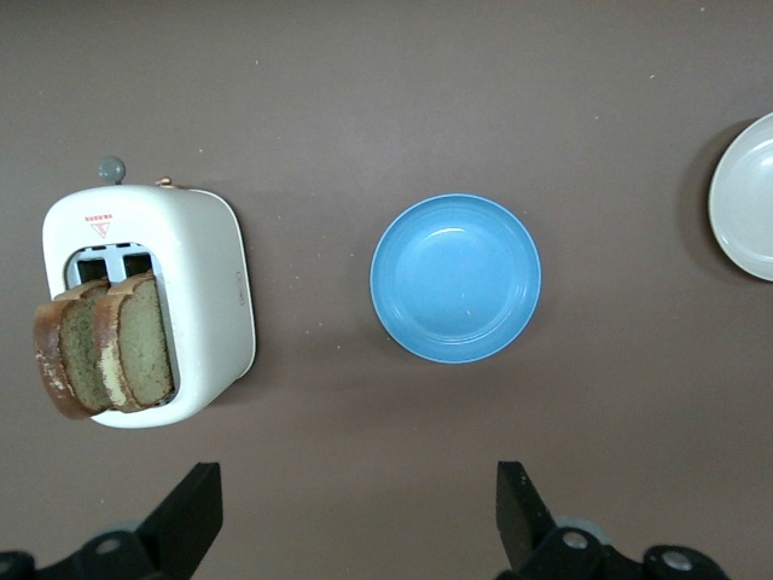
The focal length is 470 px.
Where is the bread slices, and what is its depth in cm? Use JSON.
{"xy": [103, 344], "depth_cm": 34.8}
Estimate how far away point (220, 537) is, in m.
0.62
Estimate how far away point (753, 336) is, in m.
0.57
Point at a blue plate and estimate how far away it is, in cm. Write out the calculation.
Position in the image: (455, 278)
Edges: (370, 279), (541, 279)
Size in pixels = 541 - 370 = 171 px
True size ≈ 20.0 cm
Depth = focal length · true size / size in pixels = 470 · 20.0 / 171 = 55.0 cm
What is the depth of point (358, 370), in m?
0.59
